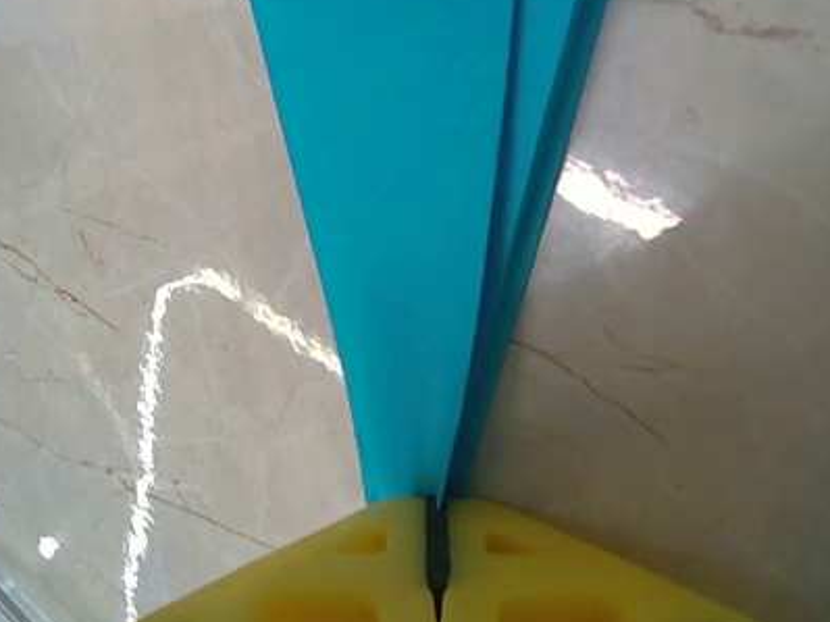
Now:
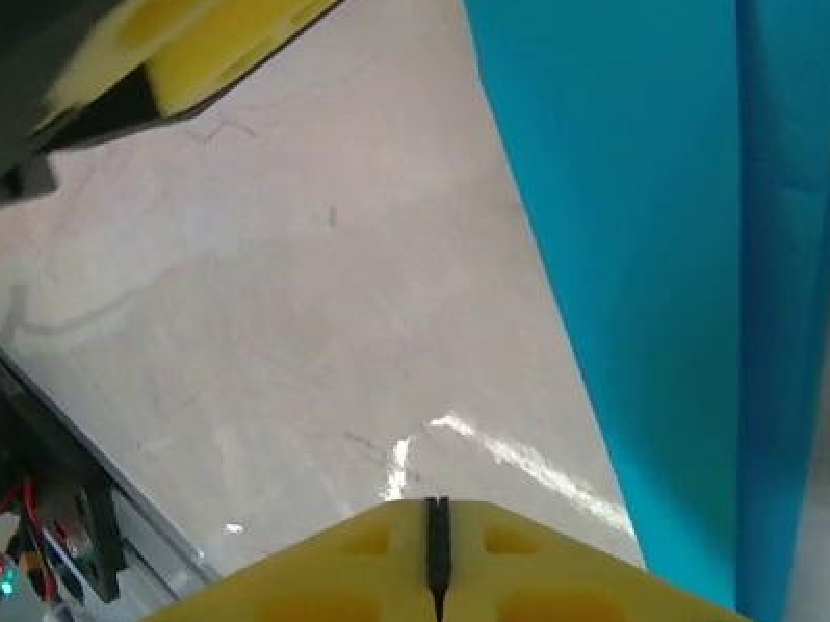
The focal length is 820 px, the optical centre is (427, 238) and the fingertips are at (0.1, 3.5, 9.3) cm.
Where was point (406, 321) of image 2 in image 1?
[67, 91]
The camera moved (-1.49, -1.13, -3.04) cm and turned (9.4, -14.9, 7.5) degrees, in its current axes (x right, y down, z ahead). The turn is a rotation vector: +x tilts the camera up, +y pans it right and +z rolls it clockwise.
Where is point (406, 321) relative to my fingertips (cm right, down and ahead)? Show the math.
Same point in image 1: (67, 91)
Lens distortion: small
Corrected for the turn = (67, 91) rotated by (-9.4, 14.9, -7.5) degrees = (296, 264)
Parallax in x = 296 − 406 = -110 px
Pixels from centre = 296 − 427 = -131 px
Depth = (focal length × move right − pixels from centre × move ahead) / parallax = (820 × (-1.49) − (-131) × (-3.04)) / (-110) = (-1221.8 − 398.24) / (-110) = -1620.04 / (-110) = 14.7 cm
Right of the camera = (x − centre x) × depth / focal length = (406 − 427) × 14.7 / 820 = -0.4 cm
Down from the camera = (y − centre y) × depth / focal length = (321 − 238) × 14.7 / 820 = 1.5 cm
Offset = (right, down, depth) − fingertips = (-0.4, 1.5, 14.7) − (0.1, 3.5, 9.3) = (-0.5, -2.0, 5.4) cm
Between the fingers? no
